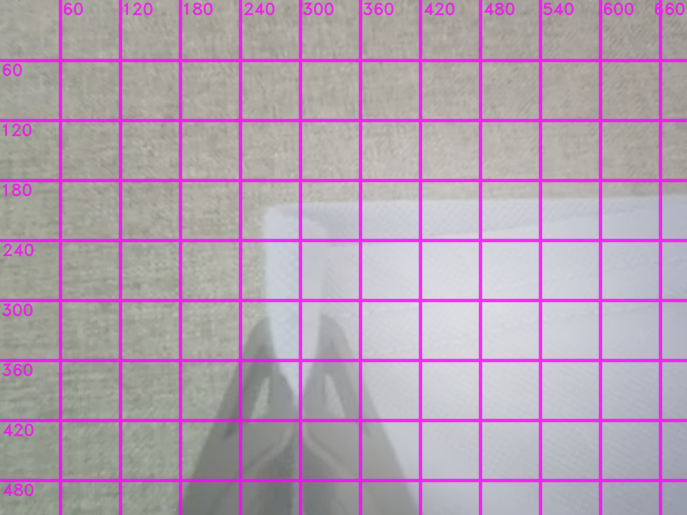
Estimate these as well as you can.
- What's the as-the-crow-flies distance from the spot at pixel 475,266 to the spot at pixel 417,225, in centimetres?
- 1.3 cm.
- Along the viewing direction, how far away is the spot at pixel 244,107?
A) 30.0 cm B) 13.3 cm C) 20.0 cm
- B
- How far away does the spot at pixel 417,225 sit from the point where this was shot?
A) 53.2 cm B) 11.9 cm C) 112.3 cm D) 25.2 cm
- B
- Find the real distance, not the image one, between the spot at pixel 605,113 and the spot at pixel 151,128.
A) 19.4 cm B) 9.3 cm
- B
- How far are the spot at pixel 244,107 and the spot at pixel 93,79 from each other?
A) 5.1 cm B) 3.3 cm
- B
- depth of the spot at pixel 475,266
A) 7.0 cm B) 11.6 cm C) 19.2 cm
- B
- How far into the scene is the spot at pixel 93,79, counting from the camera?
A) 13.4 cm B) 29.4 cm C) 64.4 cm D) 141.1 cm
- A
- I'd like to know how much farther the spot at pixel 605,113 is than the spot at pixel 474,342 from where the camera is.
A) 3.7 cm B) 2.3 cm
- B
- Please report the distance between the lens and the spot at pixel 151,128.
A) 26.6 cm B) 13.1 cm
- B
